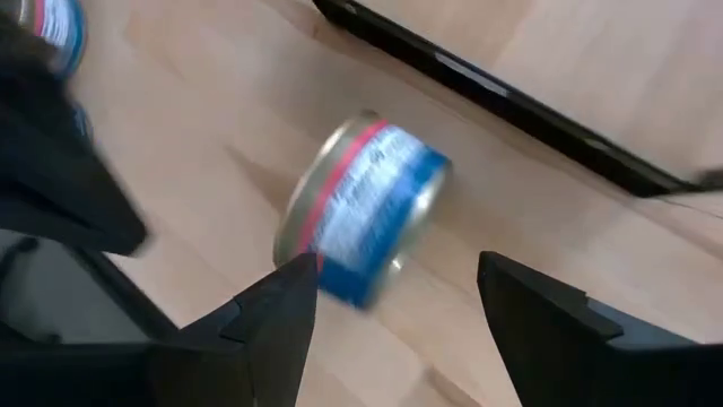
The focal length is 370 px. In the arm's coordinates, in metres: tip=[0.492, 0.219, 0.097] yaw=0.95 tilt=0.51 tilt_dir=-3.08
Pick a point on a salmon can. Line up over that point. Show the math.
Salmon can: at (362, 209)
Where the gripper would land: (446, 244)
Gap right in the picture ≈ -0.019 m
Gap up in the picture ≈ 0.018 m
Picture right, in the arm's axes = (cos(yaw), sin(yaw)) = (cos(0.95), sin(0.95)) = (0.582, 0.813)
Picture up, in the arm's axes = (-sin(yaw), cos(yaw)) = (-0.813, 0.582)
Move = gap right × picture right + gap up × picture up = -0.019 × (0.582, 0.813) + 0.018 × (-0.813, 0.582) = (-0.026, -0.005) m
New position = tip + move = (0.492, 0.219) + (-0.026, -0.005) = (0.466, 0.214) m
Distance to move = √((-0.026)² + (-0.005)²) = 0.026 m
Already lined up (within 0.02 m)? 0.026 ≥ 0.02, so no
